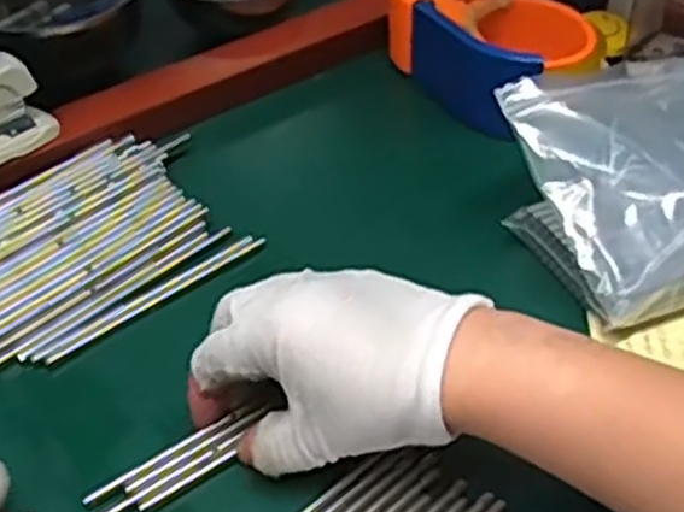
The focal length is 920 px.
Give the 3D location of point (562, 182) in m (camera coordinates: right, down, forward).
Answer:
(0.111, -0.037, 0.462)

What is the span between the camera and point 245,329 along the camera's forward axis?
383 mm

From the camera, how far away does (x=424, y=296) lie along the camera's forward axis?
0.381 meters

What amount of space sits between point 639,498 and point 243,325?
6.64 inches

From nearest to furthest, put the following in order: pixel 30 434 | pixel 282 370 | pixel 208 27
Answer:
pixel 282 370 → pixel 30 434 → pixel 208 27

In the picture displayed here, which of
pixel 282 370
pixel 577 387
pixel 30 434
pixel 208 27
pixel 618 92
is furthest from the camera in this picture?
pixel 208 27

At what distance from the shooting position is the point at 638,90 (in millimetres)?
509

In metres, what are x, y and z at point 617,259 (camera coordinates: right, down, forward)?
(0.134, 0.002, 0.450)

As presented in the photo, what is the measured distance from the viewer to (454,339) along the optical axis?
1.154 feet

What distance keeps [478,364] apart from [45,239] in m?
0.268

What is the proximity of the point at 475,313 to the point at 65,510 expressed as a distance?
0.191 m

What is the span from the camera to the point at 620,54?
64.2 cm

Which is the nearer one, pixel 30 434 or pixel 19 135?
pixel 30 434

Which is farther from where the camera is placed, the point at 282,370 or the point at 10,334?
the point at 10,334

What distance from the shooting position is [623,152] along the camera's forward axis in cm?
47.7

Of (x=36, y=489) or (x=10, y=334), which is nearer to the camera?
(x=36, y=489)

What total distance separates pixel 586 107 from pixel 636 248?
8.4 cm

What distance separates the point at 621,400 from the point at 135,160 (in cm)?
33.0

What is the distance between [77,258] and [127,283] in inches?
1.24

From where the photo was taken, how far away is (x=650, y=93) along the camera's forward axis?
1.674ft

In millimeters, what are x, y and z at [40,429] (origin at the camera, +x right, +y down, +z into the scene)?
(-140, 80, 422)

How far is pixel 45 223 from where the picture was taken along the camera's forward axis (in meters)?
0.508

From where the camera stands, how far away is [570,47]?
0.584 m
